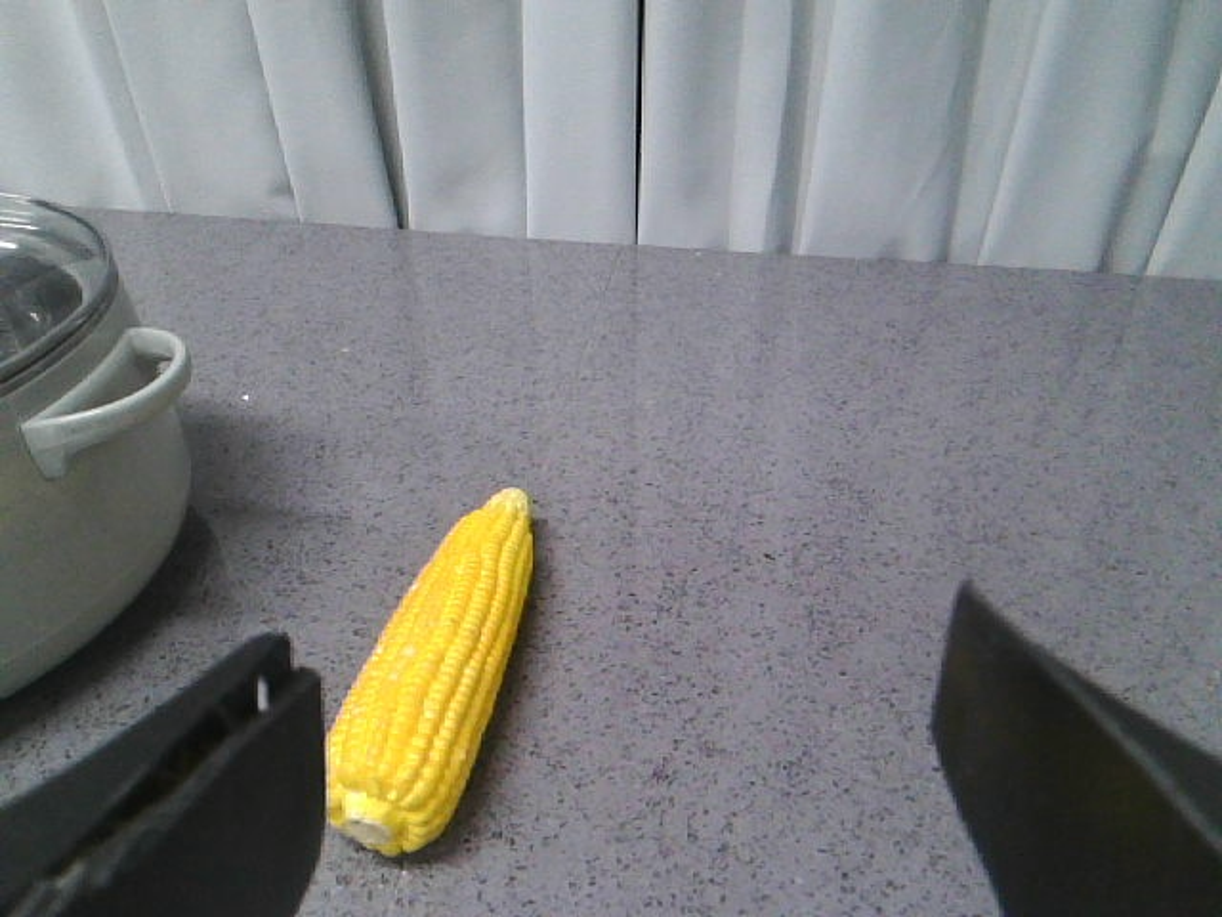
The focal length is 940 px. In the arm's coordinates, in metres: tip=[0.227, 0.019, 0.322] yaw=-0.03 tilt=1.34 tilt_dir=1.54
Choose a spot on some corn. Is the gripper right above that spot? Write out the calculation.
Corn: at (405, 736)
Going straight down, the gripper lands: below the picture
Gap right in the picture ≈ -0.076 m
Gap up in the picture ≈ 0.128 m
Picture right, in the arm's axes = (cos(yaw), sin(yaw)) = (cos(-0.03), sin(-0.03)) = (1.000, -0.030)
Picture up, in the arm's axes = (-sin(yaw), cos(yaw)) = (0.030, 1.000)
Move = gap right × picture right + gap up × picture up = -0.076 × (1.000, -0.030) + 0.128 × (0.030, 1.000) = (-0.072, 0.130) m
Target = tip + move = (0.227, 0.019) + (-0.072, 0.130) = (0.155, 0.149) m
Distance to move = √((-0.072)² + 0.130²) = 0.149 m
Lined up (within 0.02 m)? 0.149 ≥ 0.02, so no
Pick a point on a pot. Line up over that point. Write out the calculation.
Pot: at (96, 463)
Going straight down, the gripper lands: below the picture
Gap right in the picture ≈ -0.201 m
Gap up in the picture ≈ 0.216 m
Picture right, in the arm's axes = (cos(yaw), sin(yaw)) = (cos(-0.03), sin(-0.03)) = (1.000, -0.030)
Picture up, in the arm's axes = (-sin(yaw), cos(yaw)) = (0.030, 1.000)
Move = gap right × picture right + gap up × picture up = -0.201 × (1.000, -0.030) + 0.216 × (0.030, 1.000) = (-0.195, 0.222) m
Target = tip + move = (0.227, 0.019) + (-0.195, 0.222) = (0.032, 0.241) m
Distance to move = √((-0.195)² + 0.222²) = 0.295 m
Lined up before the move (within 0.02 m)? 0.295 ≥ 0.02, so no
